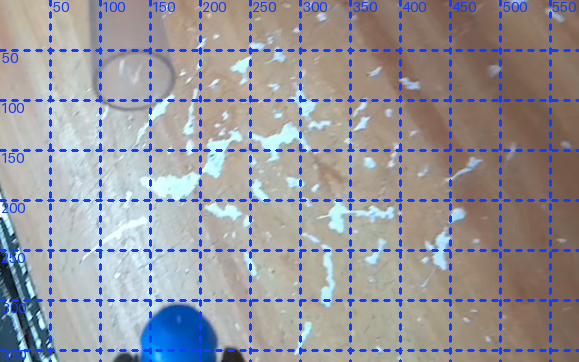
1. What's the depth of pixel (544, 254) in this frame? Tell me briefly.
The camera depth at pixel (544, 254) is 29.9 cm.
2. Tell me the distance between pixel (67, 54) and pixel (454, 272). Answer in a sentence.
Taking depth into account, pixel (67, 54) and pixel (454, 272) are 27.4 cm apart.
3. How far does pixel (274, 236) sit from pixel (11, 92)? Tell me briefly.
The distance of pixel (11, 92) from pixel (274, 236) is about 20.9 cm.
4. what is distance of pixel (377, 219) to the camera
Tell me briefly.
The distance between the lens and pixel (377, 219) is 30.2 cm.
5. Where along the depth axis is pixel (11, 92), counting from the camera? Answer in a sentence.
Relative to the camera, pixel (11, 92) sits at a depth of 31.2 cm.
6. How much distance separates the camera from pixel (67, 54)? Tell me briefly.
Pixel (67, 54) is at a depth of 31.2 cm.
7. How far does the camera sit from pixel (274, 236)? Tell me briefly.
The depth of pixel (274, 236) is 30.4 cm.
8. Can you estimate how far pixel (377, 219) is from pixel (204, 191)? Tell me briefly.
Straight-line distance, pixel (204, 191) to pixel (377, 219): 10.3 cm.
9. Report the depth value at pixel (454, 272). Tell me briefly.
The distance between the lens and pixel (454, 272) is 30.0 cm.
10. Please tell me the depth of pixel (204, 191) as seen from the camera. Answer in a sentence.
From the viewpoint of this photo, pixel (204, 191) is 30.6 cm away.
